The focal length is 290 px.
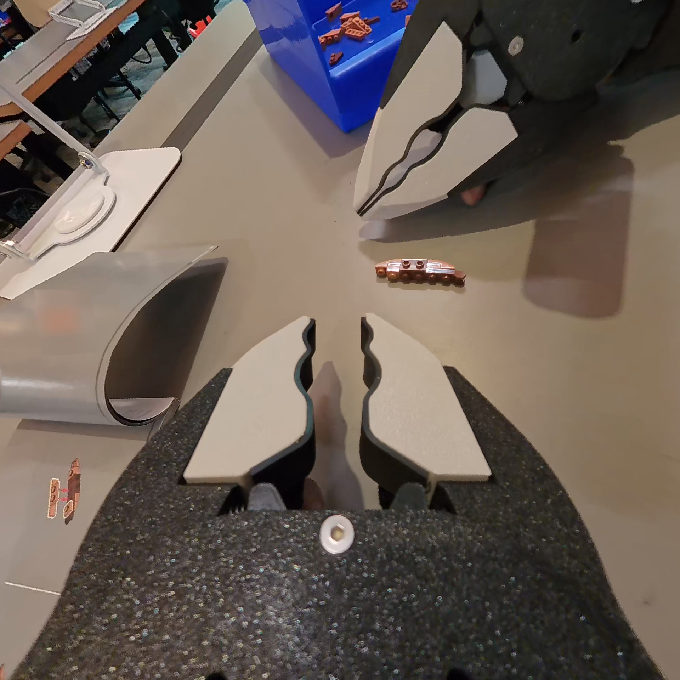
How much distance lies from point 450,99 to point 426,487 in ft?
0.58

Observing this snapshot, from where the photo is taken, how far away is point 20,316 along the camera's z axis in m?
0.18

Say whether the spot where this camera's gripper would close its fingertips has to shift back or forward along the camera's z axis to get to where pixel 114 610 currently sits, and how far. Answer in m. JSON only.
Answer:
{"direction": "back", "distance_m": 0.103}

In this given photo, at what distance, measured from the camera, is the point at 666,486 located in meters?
0.11

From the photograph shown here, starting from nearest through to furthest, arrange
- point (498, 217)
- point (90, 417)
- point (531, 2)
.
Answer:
point (531, 2) < point (90, 417) < point (498, 217)

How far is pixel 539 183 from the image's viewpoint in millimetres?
186

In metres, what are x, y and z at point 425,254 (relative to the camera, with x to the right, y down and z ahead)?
(0.056, -0.056, 0.186)

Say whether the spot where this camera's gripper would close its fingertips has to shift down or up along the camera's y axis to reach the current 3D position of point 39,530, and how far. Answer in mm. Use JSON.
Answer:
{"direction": "down", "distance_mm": 121}

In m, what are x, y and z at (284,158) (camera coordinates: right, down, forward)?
(-0.053, -0.176, 0.276)

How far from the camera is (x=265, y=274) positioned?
0.22 meters

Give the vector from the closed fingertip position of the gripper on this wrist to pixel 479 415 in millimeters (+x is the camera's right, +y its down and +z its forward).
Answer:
(38, 30, -67)

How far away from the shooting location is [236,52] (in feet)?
1.40

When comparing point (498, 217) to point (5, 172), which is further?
point (5, 172)

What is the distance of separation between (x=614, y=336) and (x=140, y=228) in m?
0.39

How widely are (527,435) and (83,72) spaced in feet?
6.74

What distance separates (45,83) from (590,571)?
6.078 feet

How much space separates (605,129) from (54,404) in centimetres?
37.6

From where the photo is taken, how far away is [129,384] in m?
0.20

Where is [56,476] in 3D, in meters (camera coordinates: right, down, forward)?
(-0.179, 0.086, 0.180)

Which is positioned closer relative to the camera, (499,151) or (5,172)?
(499,151)

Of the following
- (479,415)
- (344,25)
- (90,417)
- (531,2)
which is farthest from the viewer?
(344,25)

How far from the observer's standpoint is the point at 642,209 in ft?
0.53

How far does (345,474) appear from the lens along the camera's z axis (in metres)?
0.14

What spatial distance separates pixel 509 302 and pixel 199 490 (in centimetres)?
16.6

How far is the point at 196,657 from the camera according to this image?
38 mm

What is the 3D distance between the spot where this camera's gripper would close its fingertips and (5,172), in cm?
169.9

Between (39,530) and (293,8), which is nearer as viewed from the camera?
(39,530)
